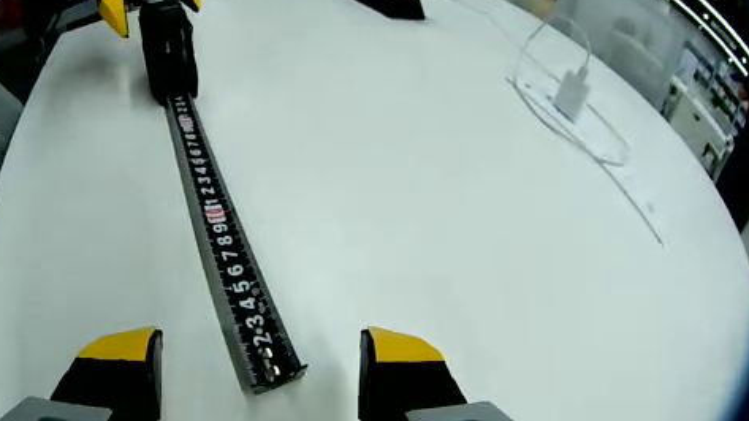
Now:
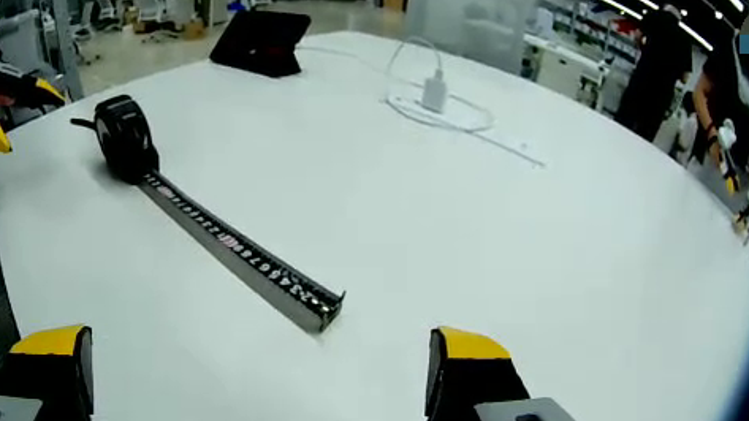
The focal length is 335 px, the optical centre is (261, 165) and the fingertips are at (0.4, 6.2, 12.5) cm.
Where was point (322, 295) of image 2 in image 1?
[281, 349]
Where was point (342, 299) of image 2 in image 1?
[303, 370]
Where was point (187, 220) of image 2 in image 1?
[186, 168]
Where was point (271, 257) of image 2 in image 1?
[251, 259]
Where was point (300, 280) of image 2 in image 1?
[267, 311]
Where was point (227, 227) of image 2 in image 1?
[225, 193]
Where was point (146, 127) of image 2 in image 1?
[187, 40]
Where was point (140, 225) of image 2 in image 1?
[142, 157]
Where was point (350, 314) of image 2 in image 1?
[308, 390]
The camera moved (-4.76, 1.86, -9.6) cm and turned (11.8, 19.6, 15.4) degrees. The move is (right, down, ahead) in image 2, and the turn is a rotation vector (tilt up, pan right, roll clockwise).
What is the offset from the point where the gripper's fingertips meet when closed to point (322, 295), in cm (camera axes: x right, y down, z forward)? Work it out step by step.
Match in image 1: (281, 349)
Lens distortion: large, but it mostly cancels out here
With the camera's turn undone = (281, 349) rotated by (-11.8, -19.6, -15.4) degrees = (227, 457)
Shift in y = 457 - 295 = 162 px
Pixels from centre = 457 - 165 = 292 px
Depth = (focal length * move down - pixels from centre * move ahead) / shift = (335 * 1.86 - 292 * (-9.6)) / 162 = (623.1 - (-2803.2)) / 162 = 3426.3 / 162 = 21.2 cm
Right of the camera ~ 4.1 cm
Down from the camera ~ 8.7 cm
Offset = (right, down, depth) - fingertips = (4.1, 8.7, 21.2) - (0.4, 6.2, 12.5) = (3.7, 2.5, 8.7) cm
Is that point where the fingertips would close? no
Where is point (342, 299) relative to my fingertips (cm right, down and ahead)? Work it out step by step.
Match in image 1: (303, 370)
Lens distortion: large, but it mostly cancels out here
With the camera's turn undone = (303, 370) rotated by (-11.8, -19.6, -15.4) degrees = (258, 469)
Shift in y = 469 - 299 = 170 px
Pixels from centre = 469 - 165 = 304 px
Depth = (focal length * move down - pixels from centre * move ahead) / shift = (335 * 1.86 - 304 * (-9.6)) / 170 = (623.1 - (-2918.4)) / 170 = 3541.5 / 170 = 20.8 cm
Right of the camera ~ 5.5 cm
Down from the camera ~ 9.0 cm
Offset = (right, down, depth) - fingertips = (5.5, 9.0, 20.8) - (0.4, 6.2, 12.5) = (5.1, 2.8, 8.3) cm
Is that point where the fingertips would close? no
